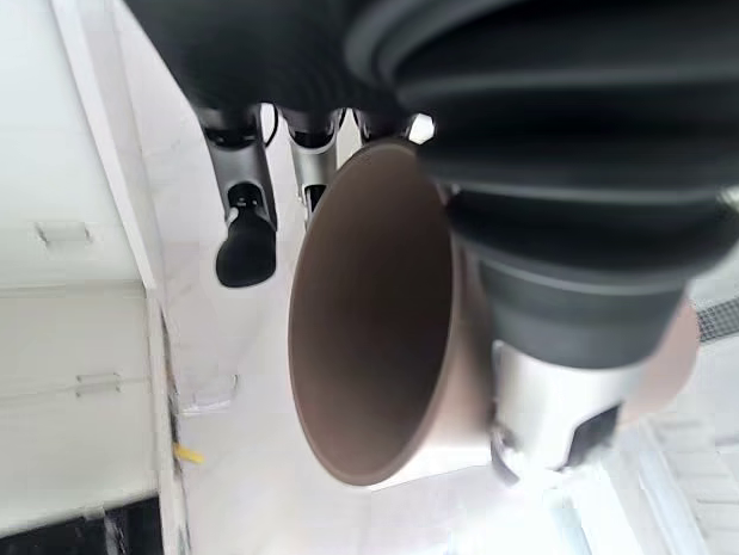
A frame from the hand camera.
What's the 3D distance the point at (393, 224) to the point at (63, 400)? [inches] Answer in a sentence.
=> The segment joining the point at (393, 224) and the point at (63, 400) has a length of 57.1 inches.
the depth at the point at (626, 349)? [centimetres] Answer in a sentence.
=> The point at (626, 349) lies at roughly 6.1 centimetres from the camera.
